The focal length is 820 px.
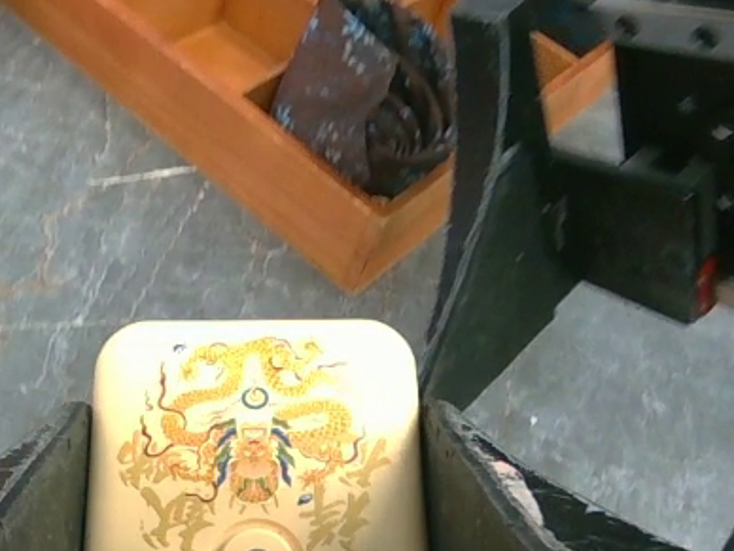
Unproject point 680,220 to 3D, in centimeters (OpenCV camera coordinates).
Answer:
(7.9, -1.4, 22.1)

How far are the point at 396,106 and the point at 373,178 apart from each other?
3.7cm

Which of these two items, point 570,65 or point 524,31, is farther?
point 570,65

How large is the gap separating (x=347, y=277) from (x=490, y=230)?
13.2cm

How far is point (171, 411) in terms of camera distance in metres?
0.13

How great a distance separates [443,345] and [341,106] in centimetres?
13.6

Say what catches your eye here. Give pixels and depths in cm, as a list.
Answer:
- gold cube plug (258, 402): 13.5 cm

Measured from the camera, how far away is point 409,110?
0.36 meters

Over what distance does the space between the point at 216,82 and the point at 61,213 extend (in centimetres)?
8.7

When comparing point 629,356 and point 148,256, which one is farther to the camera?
point 629,356

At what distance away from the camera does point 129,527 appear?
0.13 metres

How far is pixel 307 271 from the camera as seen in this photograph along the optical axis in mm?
360

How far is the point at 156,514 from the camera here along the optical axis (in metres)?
0.13

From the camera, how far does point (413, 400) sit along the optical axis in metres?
0.14

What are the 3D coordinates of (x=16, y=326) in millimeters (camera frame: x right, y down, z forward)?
(-135, 20, 301)

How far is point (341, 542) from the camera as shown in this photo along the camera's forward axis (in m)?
0.13

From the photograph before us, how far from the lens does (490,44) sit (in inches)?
8.37

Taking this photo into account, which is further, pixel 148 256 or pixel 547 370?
pixel 547 370
